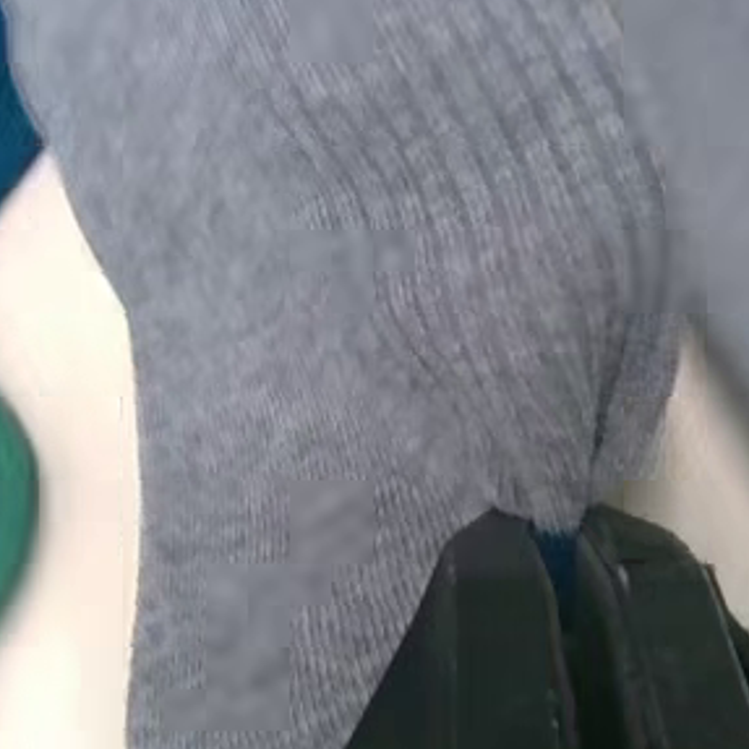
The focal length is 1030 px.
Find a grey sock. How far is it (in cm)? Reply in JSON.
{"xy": [314, 45], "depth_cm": 10.4}
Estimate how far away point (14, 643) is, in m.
0.169
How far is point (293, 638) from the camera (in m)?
0.100
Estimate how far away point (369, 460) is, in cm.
10.1
